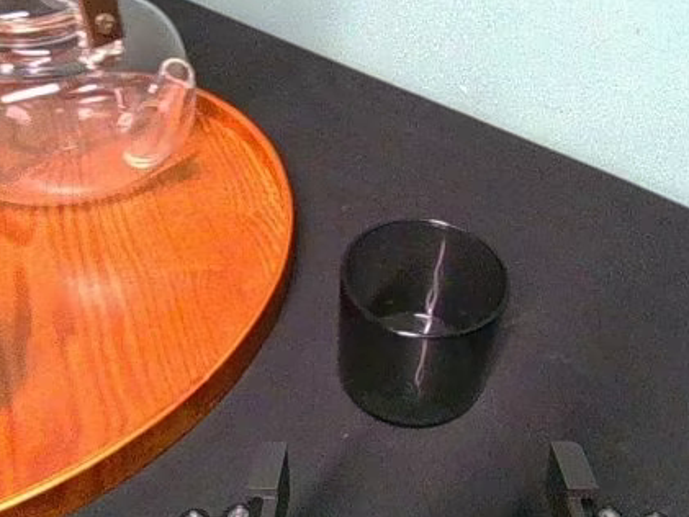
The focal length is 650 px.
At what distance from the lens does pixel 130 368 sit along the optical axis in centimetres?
28.0

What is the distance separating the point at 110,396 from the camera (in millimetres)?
269

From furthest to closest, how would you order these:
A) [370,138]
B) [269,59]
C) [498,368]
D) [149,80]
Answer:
[269,59]
[370,138]
[149,80]
[498,368]

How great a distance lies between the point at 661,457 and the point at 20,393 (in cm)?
26.1

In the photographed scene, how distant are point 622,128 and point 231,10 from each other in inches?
13.52

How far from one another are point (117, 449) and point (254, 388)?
6.1 centimetres

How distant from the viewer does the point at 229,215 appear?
0.355m

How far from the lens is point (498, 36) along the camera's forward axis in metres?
0.401

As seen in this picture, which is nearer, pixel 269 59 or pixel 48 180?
pixel 48 180

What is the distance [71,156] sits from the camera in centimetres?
33.0

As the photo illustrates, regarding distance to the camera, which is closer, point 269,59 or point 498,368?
point 498,368

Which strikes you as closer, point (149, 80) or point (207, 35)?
point (149, 80)

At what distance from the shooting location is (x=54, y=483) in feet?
0.730

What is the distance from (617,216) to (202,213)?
0.768 ft

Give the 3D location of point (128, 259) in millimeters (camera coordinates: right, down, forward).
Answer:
(-107, 1, 330)

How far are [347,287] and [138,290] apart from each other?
0.125m

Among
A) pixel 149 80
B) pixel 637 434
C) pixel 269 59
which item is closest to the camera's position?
pixel 637 434

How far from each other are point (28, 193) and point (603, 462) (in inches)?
11.83

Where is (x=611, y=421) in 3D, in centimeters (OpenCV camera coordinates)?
(11.2, 6.9, 26.1)

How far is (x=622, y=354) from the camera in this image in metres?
0.287

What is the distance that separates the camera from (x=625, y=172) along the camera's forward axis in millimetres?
390

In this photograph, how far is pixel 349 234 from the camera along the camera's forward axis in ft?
1.143

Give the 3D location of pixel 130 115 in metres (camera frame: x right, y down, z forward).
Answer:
(-0.105, -0.070, 0.327)
